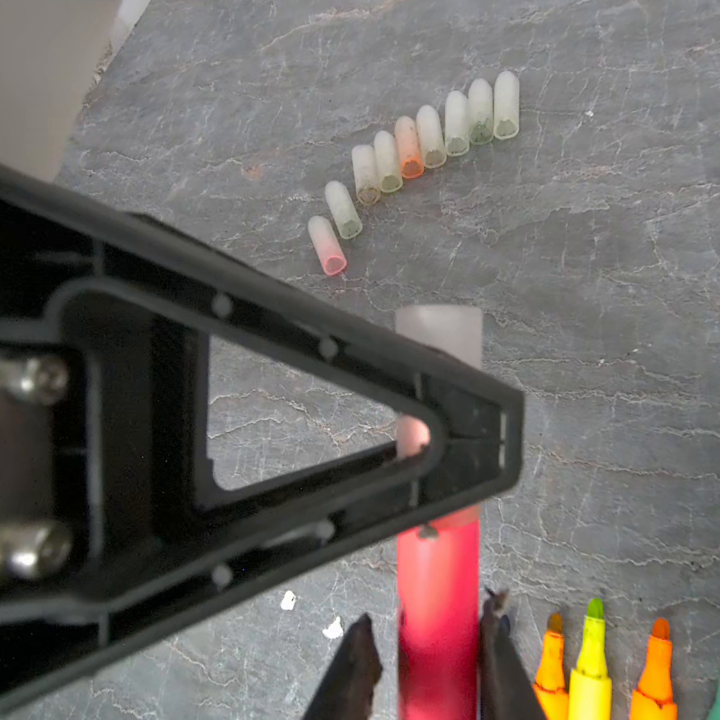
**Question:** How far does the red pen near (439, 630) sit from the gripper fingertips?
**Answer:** About 0.017m.

